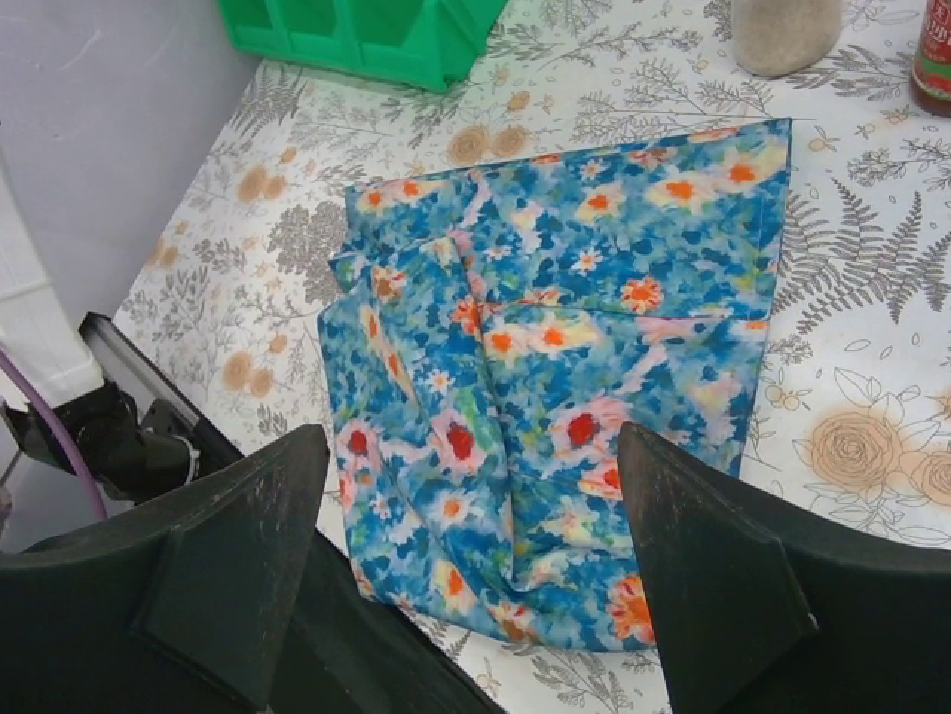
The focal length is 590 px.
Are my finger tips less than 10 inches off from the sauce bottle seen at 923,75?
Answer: no
